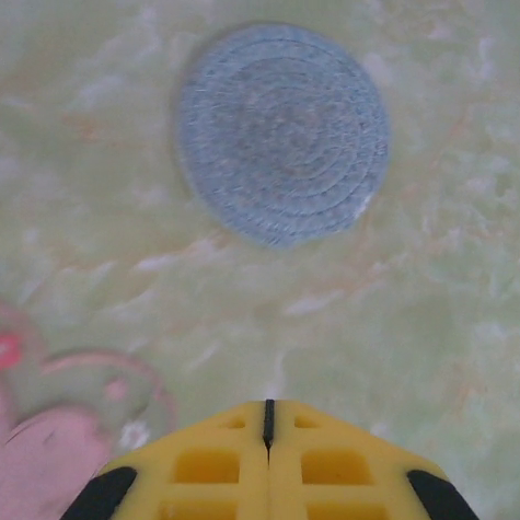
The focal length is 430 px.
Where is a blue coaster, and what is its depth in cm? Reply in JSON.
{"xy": [282, 128], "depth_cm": 20.9}
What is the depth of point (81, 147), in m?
0.19
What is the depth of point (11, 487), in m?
0.17
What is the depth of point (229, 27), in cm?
20.8
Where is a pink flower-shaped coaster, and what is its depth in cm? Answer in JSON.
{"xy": [88, 405], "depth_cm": 17.5}
